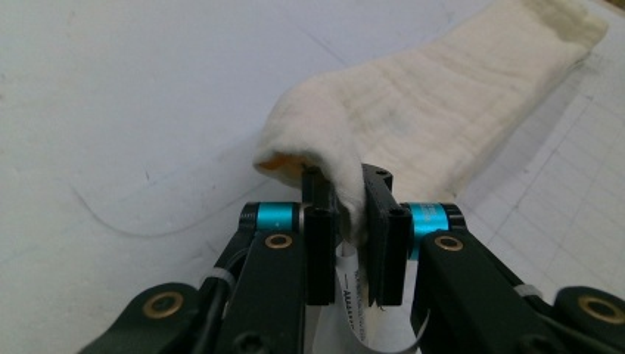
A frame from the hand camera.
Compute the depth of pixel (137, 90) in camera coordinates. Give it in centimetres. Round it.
15 centimetres

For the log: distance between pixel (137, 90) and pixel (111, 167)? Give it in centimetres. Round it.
4 centimetres

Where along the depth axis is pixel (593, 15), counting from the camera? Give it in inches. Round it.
9 inches

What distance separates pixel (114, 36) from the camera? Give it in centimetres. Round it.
17 centimetres

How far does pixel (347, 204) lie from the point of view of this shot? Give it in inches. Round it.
4 inches

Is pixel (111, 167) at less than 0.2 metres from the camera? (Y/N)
Y

